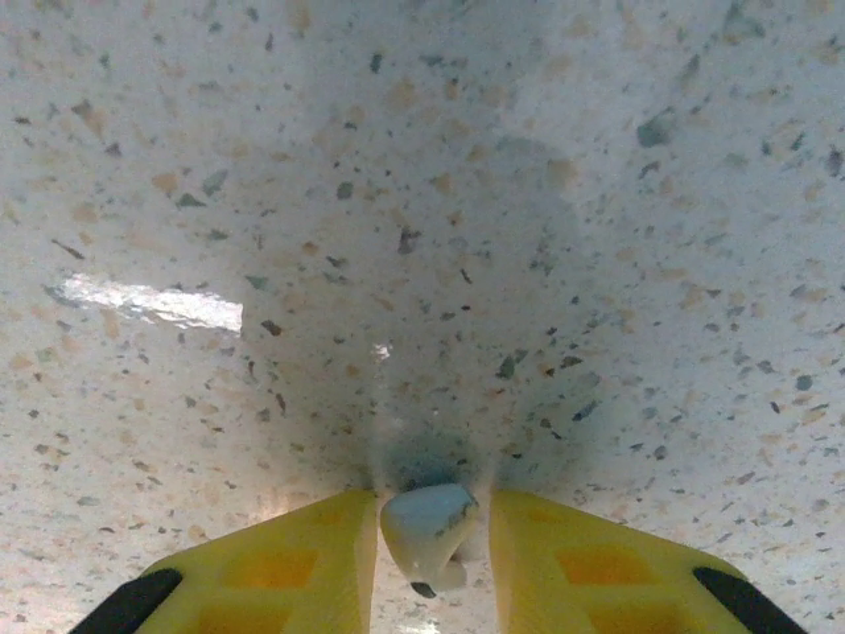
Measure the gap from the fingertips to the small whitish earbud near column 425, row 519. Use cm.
0.8 cm.
